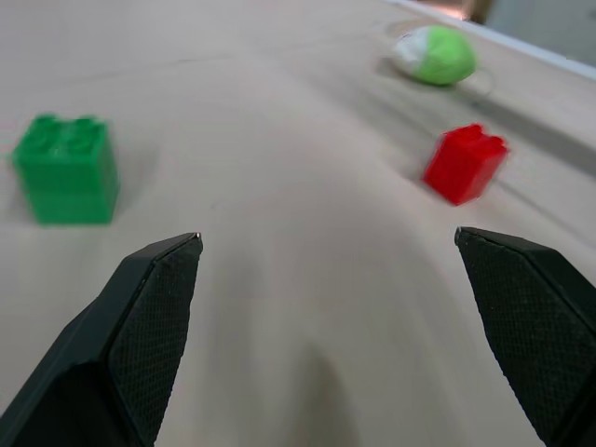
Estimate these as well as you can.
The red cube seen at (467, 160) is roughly 38 millimetres across.
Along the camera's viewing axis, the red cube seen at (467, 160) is 215 millimetres out.
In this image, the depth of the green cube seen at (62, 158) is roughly 148 millimetres.
